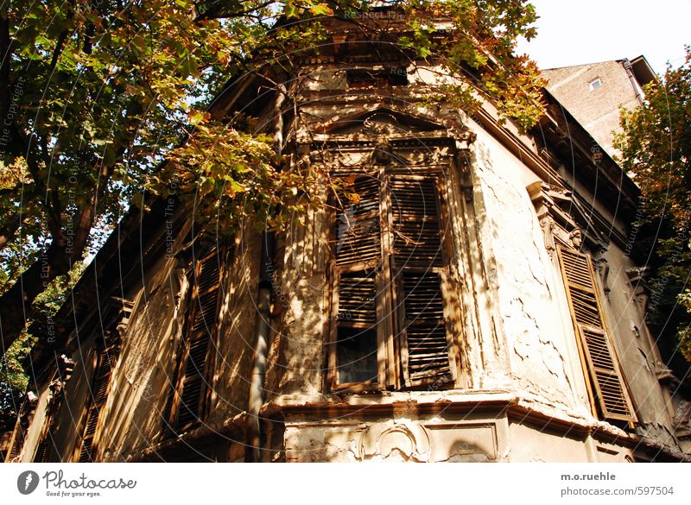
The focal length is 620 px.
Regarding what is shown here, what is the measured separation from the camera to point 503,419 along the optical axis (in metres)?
6.08

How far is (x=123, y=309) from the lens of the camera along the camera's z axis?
1193 cm

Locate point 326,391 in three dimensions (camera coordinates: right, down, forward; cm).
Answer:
(-20, 146, 652)

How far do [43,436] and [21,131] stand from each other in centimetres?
1027

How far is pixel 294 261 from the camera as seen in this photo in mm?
7391

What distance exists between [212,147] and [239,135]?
0.52 meters

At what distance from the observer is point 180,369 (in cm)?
856

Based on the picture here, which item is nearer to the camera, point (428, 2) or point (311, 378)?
point (311, 378)

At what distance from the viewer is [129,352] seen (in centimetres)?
1098

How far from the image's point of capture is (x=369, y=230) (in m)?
7.66

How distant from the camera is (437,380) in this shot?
6.54 meters

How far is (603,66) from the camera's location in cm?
1950

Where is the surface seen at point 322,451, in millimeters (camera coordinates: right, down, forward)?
(-225, 1957, 6086)

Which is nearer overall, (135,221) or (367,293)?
(367,293)

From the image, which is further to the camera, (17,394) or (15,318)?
(17,394)

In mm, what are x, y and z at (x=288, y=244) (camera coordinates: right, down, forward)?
(-701, -95, 7570)

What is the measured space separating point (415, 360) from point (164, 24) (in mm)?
4536

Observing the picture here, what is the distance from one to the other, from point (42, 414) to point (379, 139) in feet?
42.7

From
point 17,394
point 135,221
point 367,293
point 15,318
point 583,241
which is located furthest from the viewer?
point 17,394

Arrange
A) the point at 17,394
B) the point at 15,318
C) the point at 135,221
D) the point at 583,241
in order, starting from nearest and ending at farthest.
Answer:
the point at 15,318, the point at 583,241, the point at 135,221, the point at 17,394

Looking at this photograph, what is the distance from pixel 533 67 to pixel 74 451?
1022cm

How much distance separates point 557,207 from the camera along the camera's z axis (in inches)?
378

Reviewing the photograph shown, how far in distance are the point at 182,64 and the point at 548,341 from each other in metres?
5.21
